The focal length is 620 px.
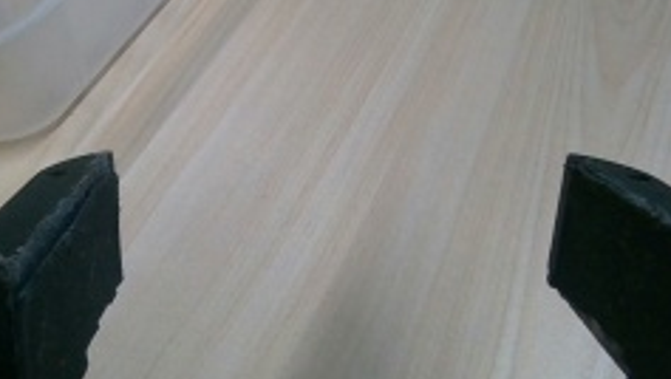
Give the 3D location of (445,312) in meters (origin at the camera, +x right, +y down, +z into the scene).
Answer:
(0.030, 0.034, 0.175)

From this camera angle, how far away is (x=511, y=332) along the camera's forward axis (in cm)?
17.5

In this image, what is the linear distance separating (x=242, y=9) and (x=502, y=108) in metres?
0.103

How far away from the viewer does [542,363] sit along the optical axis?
171 mm

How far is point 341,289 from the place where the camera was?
6.90 inches

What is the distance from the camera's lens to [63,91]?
0.595ft

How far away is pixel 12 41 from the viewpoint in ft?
0.475

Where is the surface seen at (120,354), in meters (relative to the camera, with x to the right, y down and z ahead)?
(-0.056, 0.043, 0.158)

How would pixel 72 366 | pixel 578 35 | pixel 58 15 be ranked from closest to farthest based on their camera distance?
pixel 72 366, pixel 58 15, pixel 578 35

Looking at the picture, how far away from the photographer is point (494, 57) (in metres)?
0.231

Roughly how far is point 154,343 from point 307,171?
6.9 cm

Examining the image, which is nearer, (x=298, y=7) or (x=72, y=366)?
(x=72, y=366)

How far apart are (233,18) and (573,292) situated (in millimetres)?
170

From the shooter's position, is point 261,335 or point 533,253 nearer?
point 261,335

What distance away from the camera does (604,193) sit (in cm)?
8.9

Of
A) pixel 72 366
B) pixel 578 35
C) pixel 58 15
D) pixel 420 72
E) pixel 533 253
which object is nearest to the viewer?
pixel 72 366

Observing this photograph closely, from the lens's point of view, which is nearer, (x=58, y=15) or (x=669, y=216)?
(x=669, y=216)

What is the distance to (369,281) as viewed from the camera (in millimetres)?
178

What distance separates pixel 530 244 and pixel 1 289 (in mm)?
159

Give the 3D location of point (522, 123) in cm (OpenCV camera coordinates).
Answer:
(6.4, -2.3, 21.6)

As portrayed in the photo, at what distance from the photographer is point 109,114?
0.198 m

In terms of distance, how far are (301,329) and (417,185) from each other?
0.197 feet

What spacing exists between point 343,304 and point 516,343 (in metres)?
0.048
